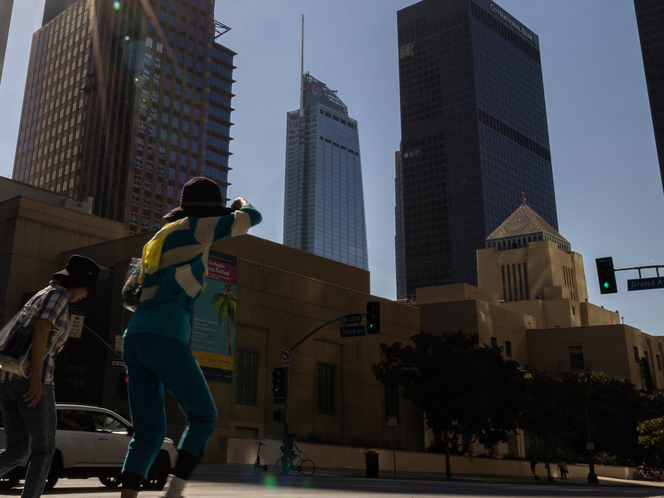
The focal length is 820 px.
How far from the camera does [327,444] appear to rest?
45706 mm

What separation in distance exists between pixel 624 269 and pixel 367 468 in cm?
1503

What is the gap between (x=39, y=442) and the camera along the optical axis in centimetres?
516

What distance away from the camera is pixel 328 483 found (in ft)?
74.0

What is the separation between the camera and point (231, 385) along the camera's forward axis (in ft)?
157

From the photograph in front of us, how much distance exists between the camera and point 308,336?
141 feet

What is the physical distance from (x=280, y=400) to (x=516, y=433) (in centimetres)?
3769

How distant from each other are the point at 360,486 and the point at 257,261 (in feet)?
108

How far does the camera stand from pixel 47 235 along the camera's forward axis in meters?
52.6

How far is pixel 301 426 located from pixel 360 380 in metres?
6.77

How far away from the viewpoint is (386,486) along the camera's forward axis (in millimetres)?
20586

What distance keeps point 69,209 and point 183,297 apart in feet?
174

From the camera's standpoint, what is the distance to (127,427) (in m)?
16.5

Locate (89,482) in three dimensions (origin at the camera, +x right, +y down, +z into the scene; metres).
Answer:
(-5.59, 5.24, 18.36)

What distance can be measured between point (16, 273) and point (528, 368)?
119ft

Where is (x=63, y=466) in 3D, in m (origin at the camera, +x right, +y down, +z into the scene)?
(-4.93, 3.91, 14.56)

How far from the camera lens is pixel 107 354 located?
4698 centimetres

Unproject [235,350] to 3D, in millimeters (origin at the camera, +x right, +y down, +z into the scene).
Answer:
(-6185, 5929, 49697)
